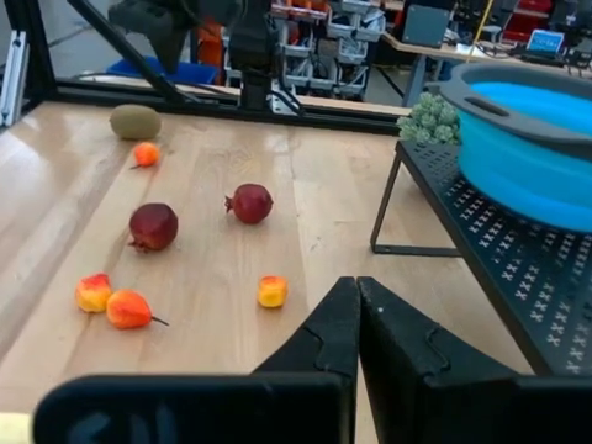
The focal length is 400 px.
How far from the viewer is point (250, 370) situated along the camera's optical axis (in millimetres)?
320

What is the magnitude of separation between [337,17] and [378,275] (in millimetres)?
2089

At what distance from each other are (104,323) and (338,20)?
86.98 inches

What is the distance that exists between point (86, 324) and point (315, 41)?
2224mm

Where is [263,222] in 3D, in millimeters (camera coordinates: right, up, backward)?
(-39, -1, -489)

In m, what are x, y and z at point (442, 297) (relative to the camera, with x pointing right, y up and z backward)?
(0.156, -0.081, -0.417)

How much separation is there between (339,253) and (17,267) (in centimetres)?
31.9

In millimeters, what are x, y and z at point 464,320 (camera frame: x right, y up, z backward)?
(170, -99, -394)

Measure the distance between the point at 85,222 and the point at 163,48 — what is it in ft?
0.692

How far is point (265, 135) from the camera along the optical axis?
0.709 metres

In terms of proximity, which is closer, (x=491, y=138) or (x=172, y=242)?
(x=491, y=138)

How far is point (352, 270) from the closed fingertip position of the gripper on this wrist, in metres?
0.332

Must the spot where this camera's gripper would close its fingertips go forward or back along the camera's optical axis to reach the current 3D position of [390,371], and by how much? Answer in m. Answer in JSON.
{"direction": "back", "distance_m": 0.037}

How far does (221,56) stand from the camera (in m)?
2.583

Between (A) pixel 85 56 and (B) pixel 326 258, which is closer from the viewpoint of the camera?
(B) pixel 326 258

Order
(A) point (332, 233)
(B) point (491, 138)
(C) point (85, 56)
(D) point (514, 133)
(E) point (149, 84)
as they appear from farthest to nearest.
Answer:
1. (C) point (85, 56)
2. (E) point (149, 84)
3. (A) point (332, 233)
4. (B) point (491, 138)
5. (D) point (514, 133)

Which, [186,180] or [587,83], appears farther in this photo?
[186,180]

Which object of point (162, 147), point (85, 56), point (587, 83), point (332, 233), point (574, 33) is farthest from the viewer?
point (85, 56)

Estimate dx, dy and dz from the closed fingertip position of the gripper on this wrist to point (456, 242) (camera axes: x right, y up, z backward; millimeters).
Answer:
(98, 5, -168)

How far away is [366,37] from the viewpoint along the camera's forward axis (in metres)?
2.154

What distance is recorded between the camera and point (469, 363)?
6.0 cm

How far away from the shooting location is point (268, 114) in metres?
0.745

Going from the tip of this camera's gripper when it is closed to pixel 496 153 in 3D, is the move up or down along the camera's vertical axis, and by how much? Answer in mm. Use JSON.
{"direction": "up", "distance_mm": 67}

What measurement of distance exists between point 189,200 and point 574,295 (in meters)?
0.417

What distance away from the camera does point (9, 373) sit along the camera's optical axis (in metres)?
0.296

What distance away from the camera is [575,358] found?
18.9 centimetres

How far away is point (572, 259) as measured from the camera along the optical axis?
26.1cm
